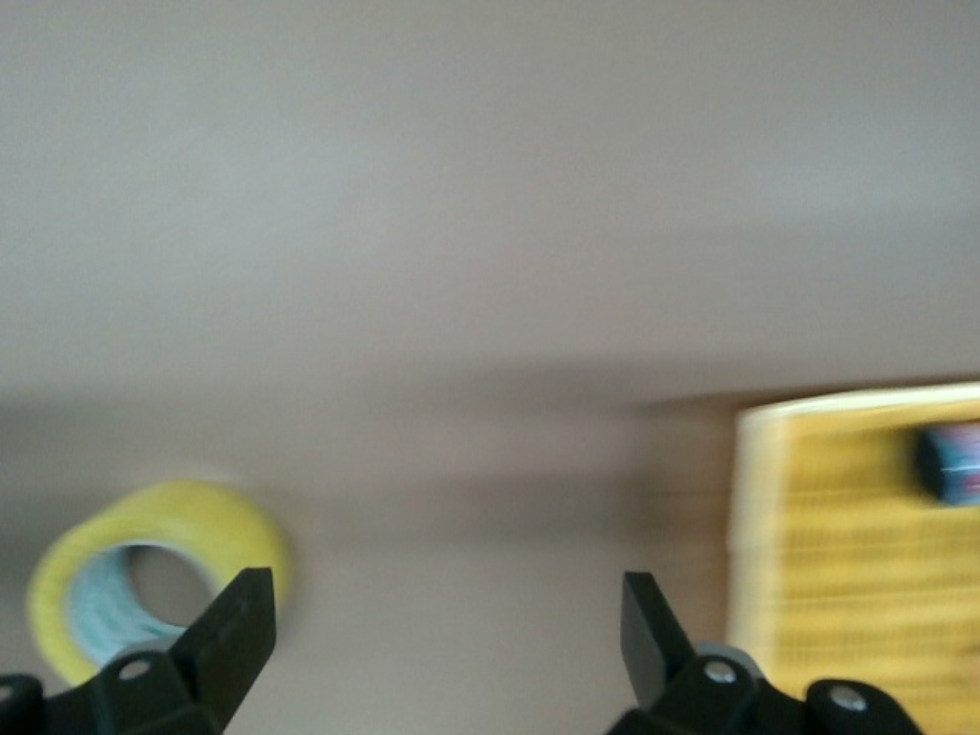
The gripper's remaining advance to be level with the tape is 14.5 centimeters.
The gripper, to aim squarely at the tape, must move in the image down.
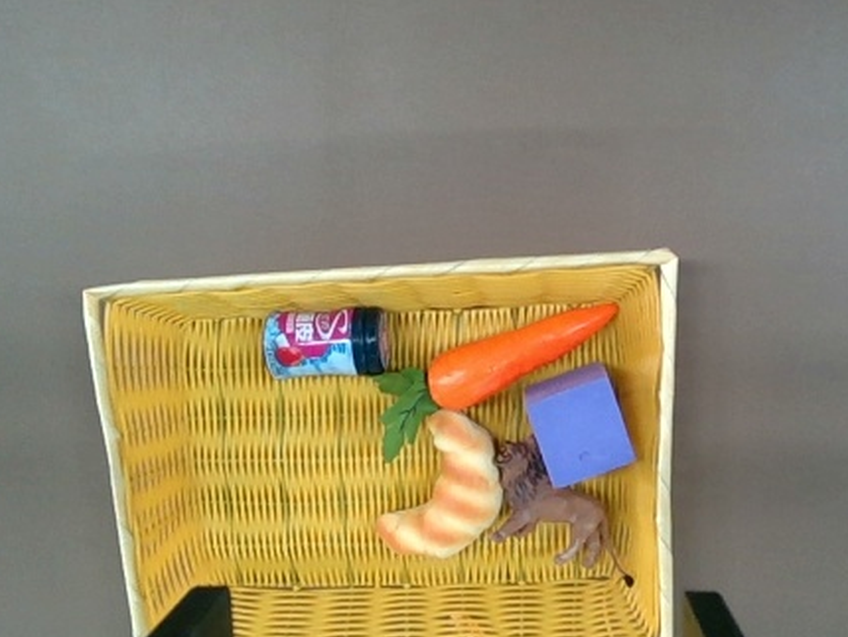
The gripper's remaining advance to be level with the striped croissant toy is 37.3 centimeters.
